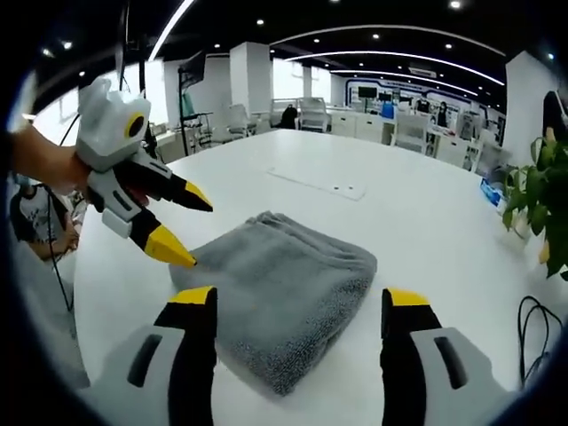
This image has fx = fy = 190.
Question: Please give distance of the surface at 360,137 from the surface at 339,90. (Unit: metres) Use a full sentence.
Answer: The distance separating the surface at 360,137 and the surface at 339,90 is roughly 5.31 m.

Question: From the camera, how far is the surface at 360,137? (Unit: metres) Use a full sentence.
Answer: Relative to the camera, the surface at 360,137 sits at a depth of 2.39 m.

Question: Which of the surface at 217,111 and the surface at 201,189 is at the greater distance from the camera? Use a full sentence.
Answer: As for the surface at 217,111 and the surface at 201,189, the farther away is the surface at 217,111.

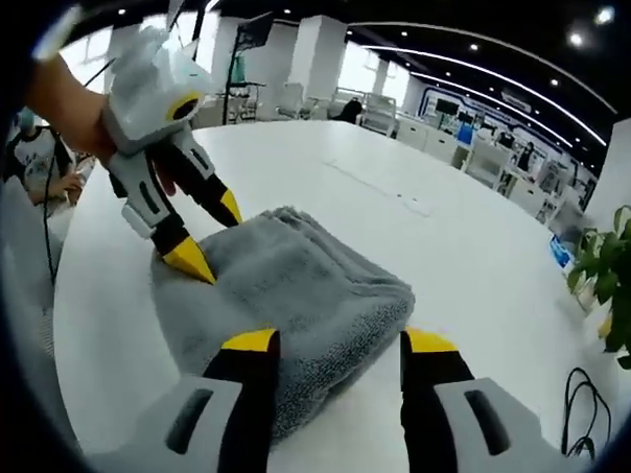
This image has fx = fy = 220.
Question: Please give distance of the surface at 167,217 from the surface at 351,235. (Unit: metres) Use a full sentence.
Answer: The distance separating the surface at 167,217 and the surface at 351,235 is roughly 0.22 m.

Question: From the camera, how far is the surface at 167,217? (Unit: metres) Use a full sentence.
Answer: Relative to the camera, the surface at 167,217 sits at a depth of 0.14 m.

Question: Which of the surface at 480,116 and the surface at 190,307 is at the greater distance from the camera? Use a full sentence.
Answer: As for the surface at 480,116 and the surface at 190,307, the farther away is the surface at 480,116.

